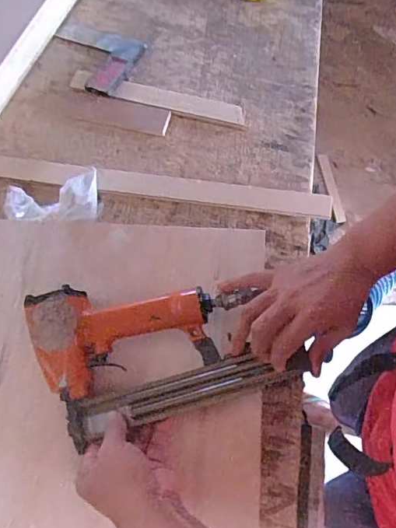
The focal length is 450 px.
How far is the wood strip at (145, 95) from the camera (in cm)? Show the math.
Endpoints: (71, 80), (244, 118)
Actual size: about 27.5 cm
Size in the image = sqrt((244 - 71)^2 + (118 - 80)^2) = 177 px
Distance from the camera = focal length * actual size / size in the image = 450 * 27.5 / 177 = 69.9 cm
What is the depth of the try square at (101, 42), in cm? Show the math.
Endpoints: (56, 34), (140, 60)
Actual size: about 14.0 cm
Size in the image = sqrt((140 - 56)^2 + (60 - 34)^2) = 88 px
Distance from the camera = focal length * actual size / size in the image = 450 * 14.0 / 88 = 71.6 cm
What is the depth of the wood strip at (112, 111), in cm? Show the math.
Endpoints: (66, 101), (169, 125)
Actual size: about 16.3 cm
Size in the image = sqrt((169 - 66)^2 + (125 - 101)^2) = 106 px
Distance from the camera = focal length * actual size / size in the image = 450 * 16.3 / 106 = 69.2 cm
